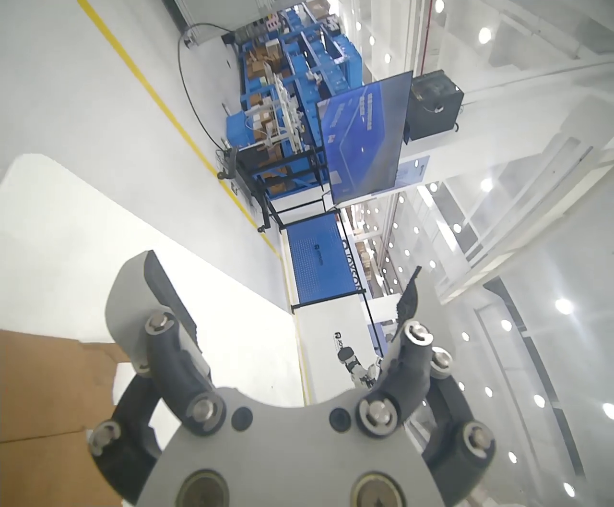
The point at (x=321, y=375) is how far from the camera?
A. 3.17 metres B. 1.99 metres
A
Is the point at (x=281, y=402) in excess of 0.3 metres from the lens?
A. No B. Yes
B
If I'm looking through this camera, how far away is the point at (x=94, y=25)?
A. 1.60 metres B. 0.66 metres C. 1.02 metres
C
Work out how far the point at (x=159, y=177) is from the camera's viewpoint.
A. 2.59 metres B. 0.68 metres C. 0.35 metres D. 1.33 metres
D
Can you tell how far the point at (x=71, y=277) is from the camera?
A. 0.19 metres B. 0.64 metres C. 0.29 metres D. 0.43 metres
A
